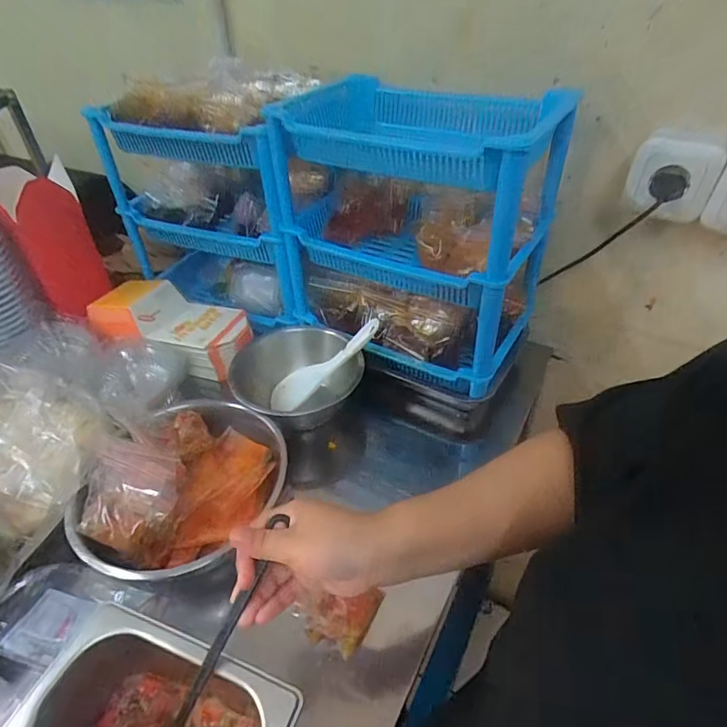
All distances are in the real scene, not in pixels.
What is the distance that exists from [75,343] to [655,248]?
2.575ft

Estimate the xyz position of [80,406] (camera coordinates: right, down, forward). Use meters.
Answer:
(-0.335, 0.050, 0.571)

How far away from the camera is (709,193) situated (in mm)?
480

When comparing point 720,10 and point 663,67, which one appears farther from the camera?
point 663,67

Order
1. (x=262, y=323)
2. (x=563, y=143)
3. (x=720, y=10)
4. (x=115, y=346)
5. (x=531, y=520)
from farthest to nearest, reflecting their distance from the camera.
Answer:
1. (x=262, y=323)
2. (x=115, y=346)
3. (x=563, y=143)
4. (x=720, y=10)
5. (x=531, y=520)

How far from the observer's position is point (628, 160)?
21.41 inches

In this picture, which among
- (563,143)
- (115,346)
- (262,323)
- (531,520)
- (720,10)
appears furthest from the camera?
(262,323)

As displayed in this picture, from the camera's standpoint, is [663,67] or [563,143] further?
[563,143]

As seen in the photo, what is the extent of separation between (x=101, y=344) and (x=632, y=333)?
2.403ft

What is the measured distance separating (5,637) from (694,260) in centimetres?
80.2

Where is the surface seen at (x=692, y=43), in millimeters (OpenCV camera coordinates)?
(293, -285, 430)

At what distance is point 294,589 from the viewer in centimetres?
36.8

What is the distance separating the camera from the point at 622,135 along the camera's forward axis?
52.0cm

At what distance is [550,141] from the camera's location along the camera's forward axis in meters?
0.511

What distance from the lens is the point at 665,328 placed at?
0.628 m

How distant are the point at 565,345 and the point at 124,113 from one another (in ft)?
2.223

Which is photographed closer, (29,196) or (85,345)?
(29,196)

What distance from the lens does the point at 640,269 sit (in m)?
0.592

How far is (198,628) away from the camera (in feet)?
1.535

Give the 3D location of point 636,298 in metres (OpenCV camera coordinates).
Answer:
(0.354, -0.085, 0.625)

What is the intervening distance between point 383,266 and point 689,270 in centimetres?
36.0

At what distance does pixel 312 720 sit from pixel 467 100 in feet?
2.248

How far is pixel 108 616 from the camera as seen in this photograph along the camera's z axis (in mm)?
367
